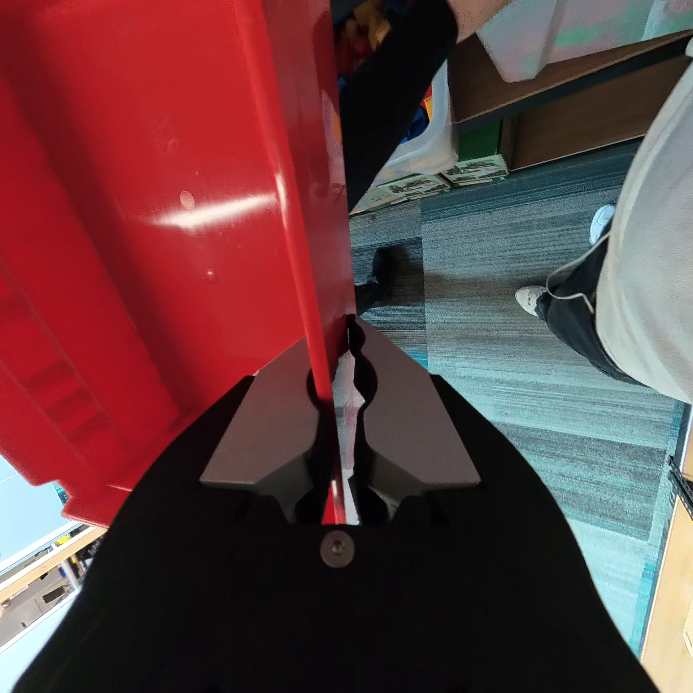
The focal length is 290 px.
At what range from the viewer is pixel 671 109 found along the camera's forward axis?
8.45 inches

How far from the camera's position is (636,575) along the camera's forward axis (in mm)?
1305

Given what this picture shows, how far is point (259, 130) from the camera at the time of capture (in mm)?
142

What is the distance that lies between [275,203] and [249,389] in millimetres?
114

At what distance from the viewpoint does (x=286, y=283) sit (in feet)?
0.588

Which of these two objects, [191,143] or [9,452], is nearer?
[191,143]

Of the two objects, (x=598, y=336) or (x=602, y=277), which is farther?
(x=598, y=336)

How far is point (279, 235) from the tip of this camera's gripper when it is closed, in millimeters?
62

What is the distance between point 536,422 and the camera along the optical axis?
52.90 inches

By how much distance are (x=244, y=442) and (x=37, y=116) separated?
240 mm

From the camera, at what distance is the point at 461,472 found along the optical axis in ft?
0.218

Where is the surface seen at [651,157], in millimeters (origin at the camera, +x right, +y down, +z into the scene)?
(236, -147, 225)

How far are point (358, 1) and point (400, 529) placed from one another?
53.3 cm

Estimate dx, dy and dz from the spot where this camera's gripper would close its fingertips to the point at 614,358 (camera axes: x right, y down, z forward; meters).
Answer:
(0.320, 0.029, 0.193)

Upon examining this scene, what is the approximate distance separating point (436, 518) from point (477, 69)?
2.593 feet

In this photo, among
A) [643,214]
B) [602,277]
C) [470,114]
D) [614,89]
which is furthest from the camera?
[614,89]

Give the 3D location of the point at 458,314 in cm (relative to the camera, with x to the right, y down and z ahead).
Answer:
(53.4, -15.3, 139.0)

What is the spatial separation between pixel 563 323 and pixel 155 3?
0.594m

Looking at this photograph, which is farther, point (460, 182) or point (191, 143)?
point (460, 182)

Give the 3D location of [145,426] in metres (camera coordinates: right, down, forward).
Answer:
(-0.179, 0.071, 0.259)

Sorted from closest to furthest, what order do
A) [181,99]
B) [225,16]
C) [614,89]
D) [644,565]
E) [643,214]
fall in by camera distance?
[225,16] < [181,99] < [643,214] < [614,89] < [644,565]

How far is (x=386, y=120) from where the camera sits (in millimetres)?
233

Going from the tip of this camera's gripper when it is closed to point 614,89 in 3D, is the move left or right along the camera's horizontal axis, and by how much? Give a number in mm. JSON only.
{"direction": "right", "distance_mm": 802}

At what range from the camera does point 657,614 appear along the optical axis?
1226mm

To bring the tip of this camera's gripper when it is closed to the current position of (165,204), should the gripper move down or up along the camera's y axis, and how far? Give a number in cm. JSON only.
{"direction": "up", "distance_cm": 7.2}

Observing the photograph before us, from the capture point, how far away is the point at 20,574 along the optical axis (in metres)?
2.768

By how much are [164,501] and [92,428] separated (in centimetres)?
22.8
